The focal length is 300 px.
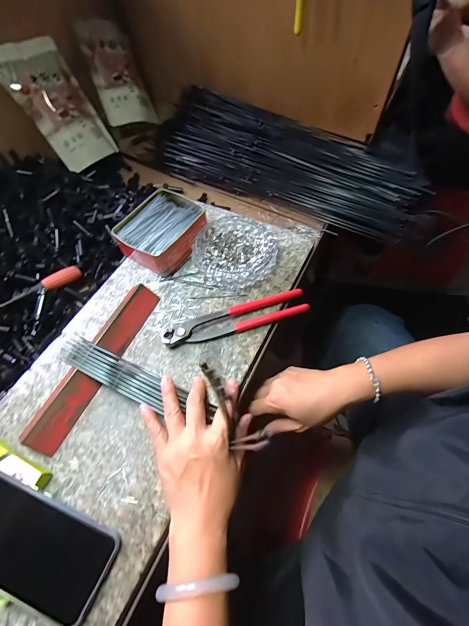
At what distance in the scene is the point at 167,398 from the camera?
33.7 centimetres

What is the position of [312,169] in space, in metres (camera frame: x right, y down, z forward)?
(0.145, -0.267, 0.562)

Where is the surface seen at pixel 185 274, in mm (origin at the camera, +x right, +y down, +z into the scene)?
(-75, -59, 464)

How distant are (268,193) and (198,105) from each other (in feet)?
1.035

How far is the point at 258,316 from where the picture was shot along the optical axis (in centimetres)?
41.8

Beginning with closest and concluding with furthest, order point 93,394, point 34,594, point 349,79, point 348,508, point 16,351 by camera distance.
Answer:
point 34,594 < point 348,508 < point 93,394 < point 16,351 < point 349,79

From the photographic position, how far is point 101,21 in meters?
0.647

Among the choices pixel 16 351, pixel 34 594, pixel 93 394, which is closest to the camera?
pixel 34 594

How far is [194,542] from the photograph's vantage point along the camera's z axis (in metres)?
0.260

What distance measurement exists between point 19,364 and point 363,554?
43.7 centimetres

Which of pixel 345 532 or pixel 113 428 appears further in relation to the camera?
pixel 113 428

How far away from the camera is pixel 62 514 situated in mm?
295

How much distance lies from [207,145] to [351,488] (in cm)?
65.5

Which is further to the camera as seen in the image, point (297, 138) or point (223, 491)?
point (297, 138)

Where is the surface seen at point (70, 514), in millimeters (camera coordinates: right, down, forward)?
(-161, 198, 297)

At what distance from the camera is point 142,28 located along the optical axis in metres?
0.676

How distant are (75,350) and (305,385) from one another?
0.289 m

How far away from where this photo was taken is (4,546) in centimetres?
27.9

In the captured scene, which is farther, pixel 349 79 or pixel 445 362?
pixel 349 79

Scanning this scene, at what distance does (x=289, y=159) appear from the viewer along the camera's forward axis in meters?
0.583

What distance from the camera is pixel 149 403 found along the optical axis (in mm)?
351

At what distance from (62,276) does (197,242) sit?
207 mm

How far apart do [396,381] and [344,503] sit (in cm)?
15.4
